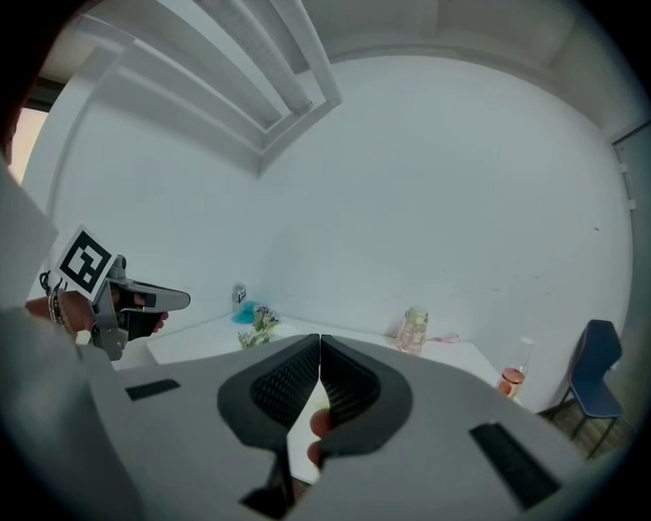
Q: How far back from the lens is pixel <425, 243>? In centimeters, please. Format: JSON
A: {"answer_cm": 60.9}
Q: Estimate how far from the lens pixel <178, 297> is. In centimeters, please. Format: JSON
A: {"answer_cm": 17.5}
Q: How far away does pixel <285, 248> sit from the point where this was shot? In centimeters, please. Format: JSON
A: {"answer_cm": 83.4}
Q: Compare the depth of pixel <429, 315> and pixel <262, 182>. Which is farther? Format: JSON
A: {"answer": "pixel <262, 182>"}
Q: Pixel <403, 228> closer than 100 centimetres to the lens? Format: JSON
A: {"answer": true}
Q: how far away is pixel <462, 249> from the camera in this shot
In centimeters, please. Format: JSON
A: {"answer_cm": 55.4}
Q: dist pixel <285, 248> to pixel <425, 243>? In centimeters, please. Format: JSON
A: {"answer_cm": 67.6}
